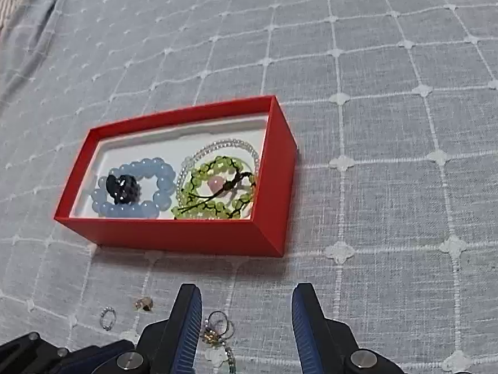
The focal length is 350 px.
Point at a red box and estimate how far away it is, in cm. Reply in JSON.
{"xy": [263, 233], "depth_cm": 19.7}
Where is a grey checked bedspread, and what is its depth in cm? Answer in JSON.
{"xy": [492, 98], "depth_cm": 22.1}
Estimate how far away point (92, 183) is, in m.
0.28
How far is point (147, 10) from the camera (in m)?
0.59
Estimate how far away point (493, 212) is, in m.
0.18
